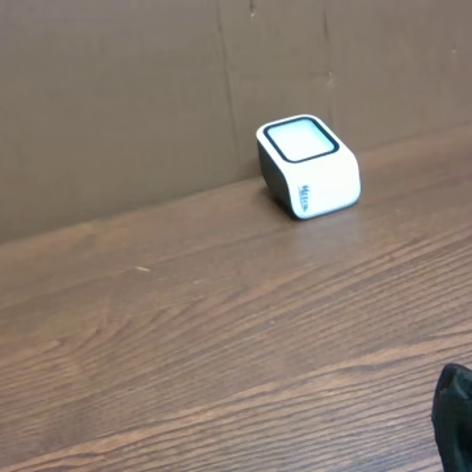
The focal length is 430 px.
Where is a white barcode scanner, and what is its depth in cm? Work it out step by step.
Position in the image: (307, 161)
Opposite edges: (265, 178), (350, 151)
Apparent span = sqrt((350 - 265)**2 + (178 - 151)**2) = 89 px
True span ~ 10.6 cm
Depth = focal length * true span / apparent span = 430 * 10.6 / 89 = 51.2 cm
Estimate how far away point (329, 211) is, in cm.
50.8
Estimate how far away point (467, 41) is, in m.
0.614
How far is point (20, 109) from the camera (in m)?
0.563
